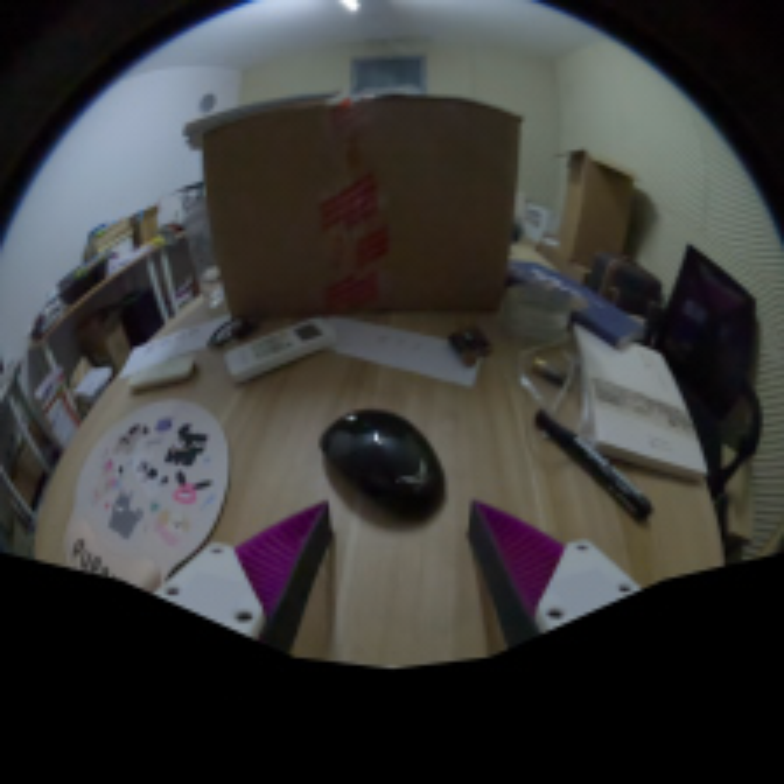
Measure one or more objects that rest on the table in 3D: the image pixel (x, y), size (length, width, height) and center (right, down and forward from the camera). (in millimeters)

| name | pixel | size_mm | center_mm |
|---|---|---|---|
| black computer mouse | [383, 453] | [91, 56, 32] | [-3, 51, 217] |

